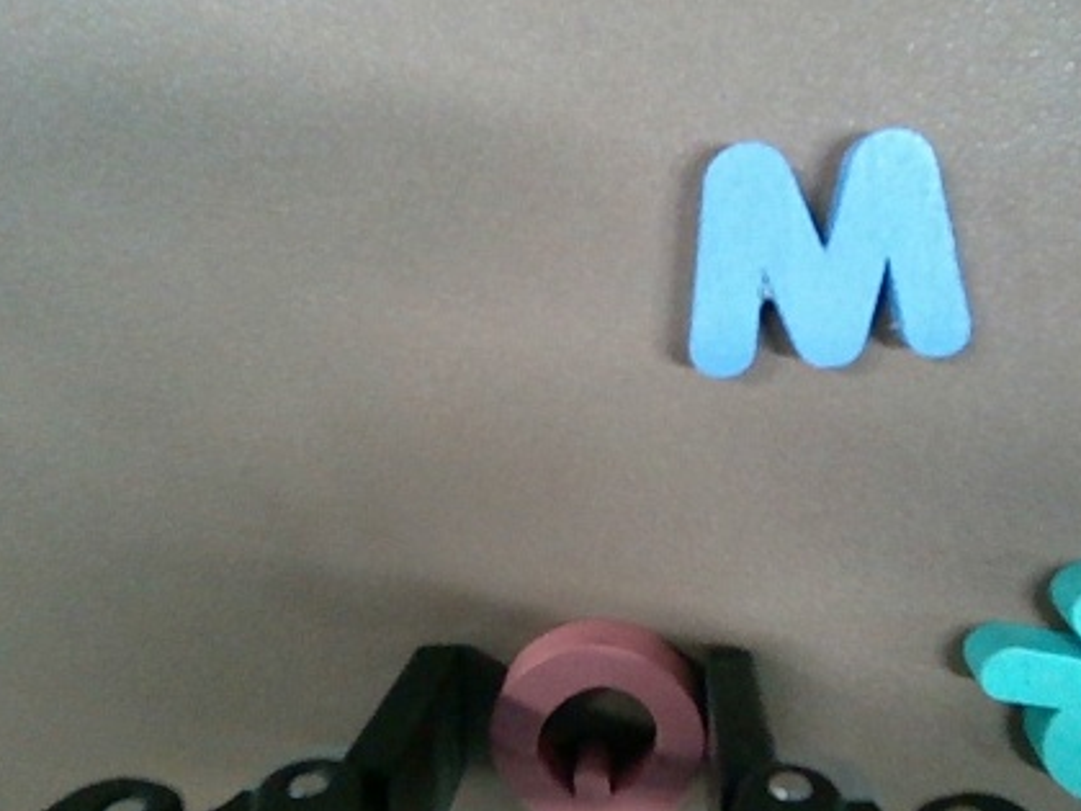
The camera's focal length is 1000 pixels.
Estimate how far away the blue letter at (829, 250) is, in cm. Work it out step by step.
Physical span ≈ 3.4 cm
Edge pixels: (697, 263), (953, 239)
Span in pixels = sqrt((953 - 697)^2 + (263 - 239)^2) = 257 px
Depth = focal length * physical span / span in pixels = 1000 * 3.4 / 257 = 13.2 cm
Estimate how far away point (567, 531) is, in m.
0.15
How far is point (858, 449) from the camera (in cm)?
14.7
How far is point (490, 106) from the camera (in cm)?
13.7
